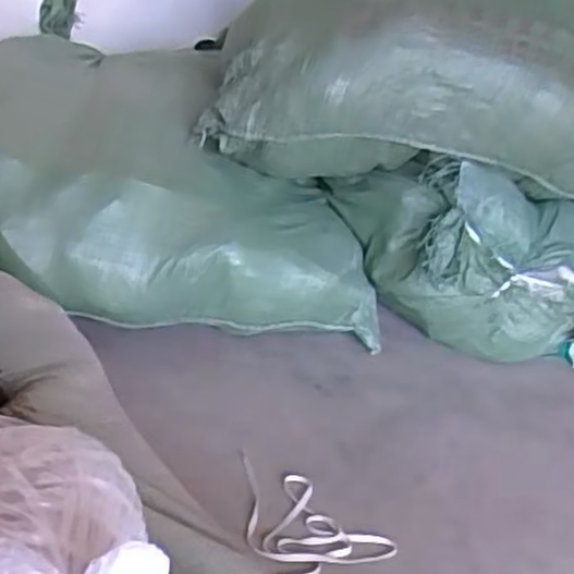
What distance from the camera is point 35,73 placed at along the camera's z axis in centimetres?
163.2

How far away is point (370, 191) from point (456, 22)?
1.052 ft

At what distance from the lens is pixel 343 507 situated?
1.05 m

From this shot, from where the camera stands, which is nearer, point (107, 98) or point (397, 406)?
point (397, 406)

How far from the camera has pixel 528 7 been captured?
4.568 ft

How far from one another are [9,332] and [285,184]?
2.414 feet

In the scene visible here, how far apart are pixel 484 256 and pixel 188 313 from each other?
0.49 meters

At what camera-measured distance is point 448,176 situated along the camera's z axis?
138.7 cm

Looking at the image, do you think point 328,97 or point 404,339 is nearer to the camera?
point 328,97

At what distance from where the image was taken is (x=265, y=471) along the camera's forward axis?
1088mm

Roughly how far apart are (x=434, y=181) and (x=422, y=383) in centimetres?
34.9

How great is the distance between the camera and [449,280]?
1279 mm

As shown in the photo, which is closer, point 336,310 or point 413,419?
point 413,419

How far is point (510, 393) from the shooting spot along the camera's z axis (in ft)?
4.39

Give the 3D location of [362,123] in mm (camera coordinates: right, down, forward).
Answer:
(122, -265, 1320)

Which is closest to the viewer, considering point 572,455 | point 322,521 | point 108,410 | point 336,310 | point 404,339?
point 108,410

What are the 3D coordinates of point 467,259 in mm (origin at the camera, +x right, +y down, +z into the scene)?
(290, -44, 1301)

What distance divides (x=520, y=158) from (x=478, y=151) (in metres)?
0.07

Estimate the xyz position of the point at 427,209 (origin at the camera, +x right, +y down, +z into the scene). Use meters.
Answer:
(0.236, -0.130, 1.361)

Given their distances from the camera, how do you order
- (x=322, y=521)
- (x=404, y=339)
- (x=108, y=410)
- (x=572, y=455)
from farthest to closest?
(x=404, y=339), (x=572, y=455), (x=322, y=521), (x=108, y=410)

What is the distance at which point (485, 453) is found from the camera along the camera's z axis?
118.3 cm

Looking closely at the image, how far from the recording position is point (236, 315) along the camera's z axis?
133.5 cm

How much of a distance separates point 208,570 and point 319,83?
0.87 meters
